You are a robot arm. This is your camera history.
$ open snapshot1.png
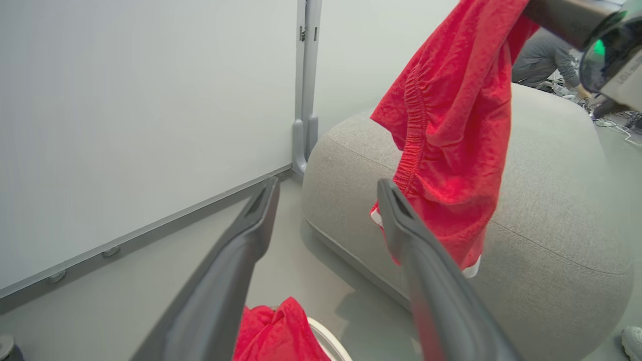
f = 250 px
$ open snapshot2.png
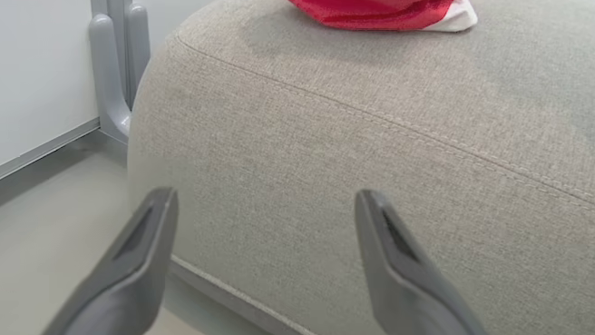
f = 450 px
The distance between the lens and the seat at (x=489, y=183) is 299 millimetres.
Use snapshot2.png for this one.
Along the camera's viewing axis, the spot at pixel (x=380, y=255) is 90 millimetres out.
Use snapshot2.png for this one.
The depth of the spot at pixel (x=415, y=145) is 310 millimetres.
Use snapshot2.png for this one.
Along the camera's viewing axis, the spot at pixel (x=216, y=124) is 349 millimetres out.
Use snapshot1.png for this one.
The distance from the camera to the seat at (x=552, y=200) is 351 millimetres.
